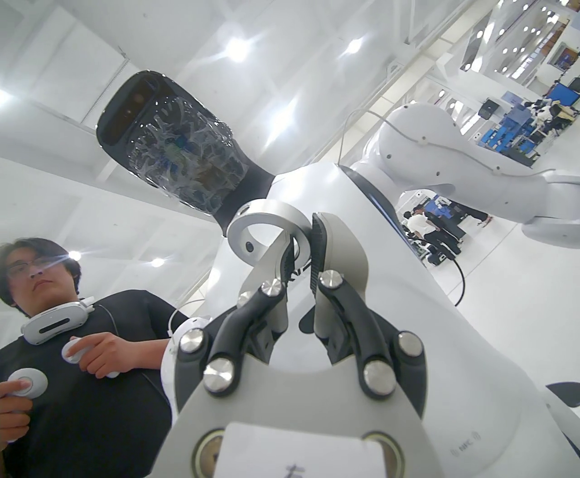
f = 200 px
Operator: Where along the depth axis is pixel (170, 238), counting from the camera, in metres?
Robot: 3.401
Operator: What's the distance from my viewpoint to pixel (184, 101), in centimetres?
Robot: 30.0
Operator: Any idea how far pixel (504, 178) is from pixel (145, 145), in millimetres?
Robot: 520
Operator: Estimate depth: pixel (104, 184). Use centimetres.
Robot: 240.5
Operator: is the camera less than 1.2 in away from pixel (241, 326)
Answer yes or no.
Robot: no
